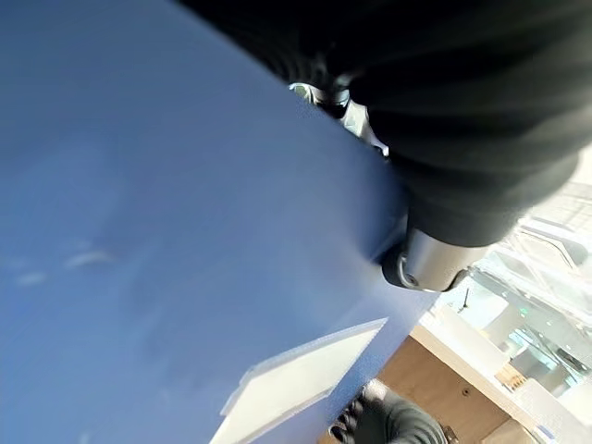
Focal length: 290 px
Q: How far are the surface at (x=531, y=100) and the surface at (x=84, y=414) from each other in centimetres? Number only.
A: 11.0
Q: Which of these two is further from the camera: the surface at (x=213, y=420), the surface at (x=84, y=414)?
A: surface at (x=213, y=420)
Q: What's the range from the camera to the surface at (x=479, y=218) in centimetres? Number only.
A: 7.2
Q: Which one is more in the foreground, the surface at (x=400, y=197) or the surface at (x=270, y=401)?
A: surface at (x=400, y=197)
Q: Is the surface at (x=146, y=261) less than 3.2 cm from the camera? True or false?
A: False.
Q: The surface at (x=531, y=100) is how far from the camera in centimetres? Number only.
A: 4.9
